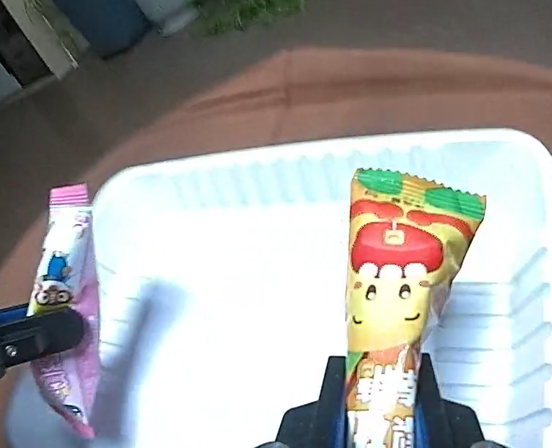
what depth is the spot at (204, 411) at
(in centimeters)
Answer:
Roughly 20.8 cm.
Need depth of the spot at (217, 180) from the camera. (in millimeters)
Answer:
Roughly 268 mm.
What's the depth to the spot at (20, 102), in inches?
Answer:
Roughly 116.5 in.
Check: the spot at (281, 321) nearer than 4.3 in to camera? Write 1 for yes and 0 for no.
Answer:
0
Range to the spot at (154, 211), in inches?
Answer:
Roughly 11.7 in.
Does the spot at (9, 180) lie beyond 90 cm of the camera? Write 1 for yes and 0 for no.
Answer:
1
